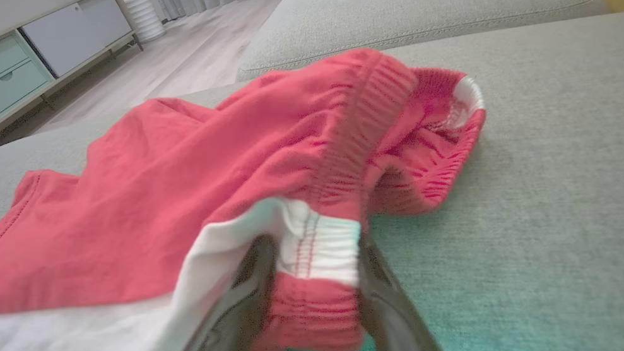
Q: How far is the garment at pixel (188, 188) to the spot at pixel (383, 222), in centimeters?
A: Roughly 8.1 centimeters.
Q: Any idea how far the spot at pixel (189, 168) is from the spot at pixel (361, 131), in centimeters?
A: Roughly 6.8 centimeters.
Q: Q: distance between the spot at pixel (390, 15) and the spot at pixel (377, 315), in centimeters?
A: Roughly 49.0 centimeters.
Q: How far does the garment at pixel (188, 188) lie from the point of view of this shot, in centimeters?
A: Roughly 12.2 centimeters.
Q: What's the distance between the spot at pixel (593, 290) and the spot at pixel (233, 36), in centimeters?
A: Roughly 248.5 centimeters.
